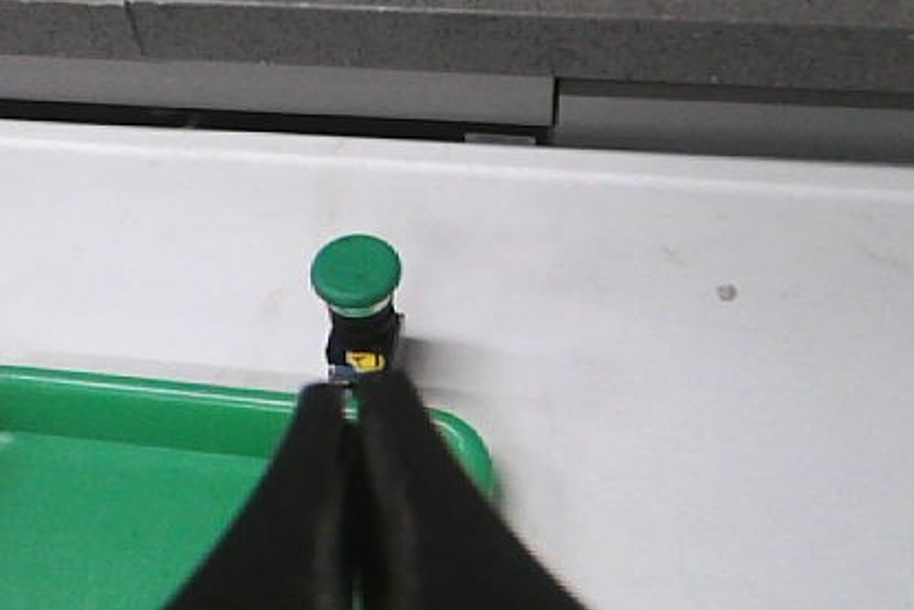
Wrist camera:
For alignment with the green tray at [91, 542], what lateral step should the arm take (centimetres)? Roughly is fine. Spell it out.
Left eleven centimetres.

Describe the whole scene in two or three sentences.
A black gripper reaches in from the bottom of the view over a pale, flat surface. Just beyond its tips stands a black object with a round green top, and part of a green tray lies at the lower left. Behind the pale surface is a speckled grey slab with grey panels below it.

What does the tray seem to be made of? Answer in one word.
Plastic

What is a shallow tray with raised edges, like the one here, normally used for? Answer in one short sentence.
It is normally used for holding or carrying things.

